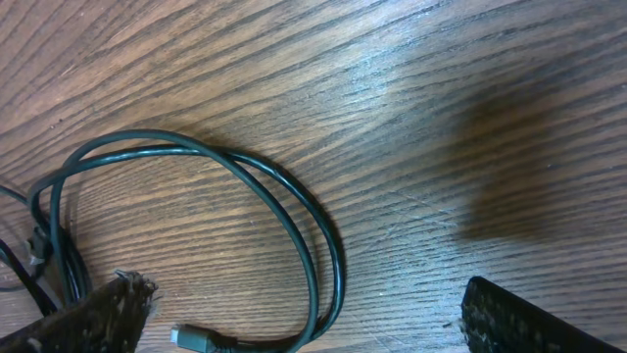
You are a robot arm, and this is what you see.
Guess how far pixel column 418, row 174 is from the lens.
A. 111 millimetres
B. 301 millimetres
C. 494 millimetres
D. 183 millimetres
A
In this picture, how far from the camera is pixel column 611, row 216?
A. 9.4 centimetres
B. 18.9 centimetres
A
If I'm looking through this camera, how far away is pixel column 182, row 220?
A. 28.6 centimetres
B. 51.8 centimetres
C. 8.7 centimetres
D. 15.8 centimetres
D
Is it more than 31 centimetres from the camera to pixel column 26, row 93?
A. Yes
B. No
B
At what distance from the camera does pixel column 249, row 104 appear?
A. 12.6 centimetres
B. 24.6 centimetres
A
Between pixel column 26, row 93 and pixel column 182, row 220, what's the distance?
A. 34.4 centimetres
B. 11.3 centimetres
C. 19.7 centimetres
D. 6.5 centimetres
B
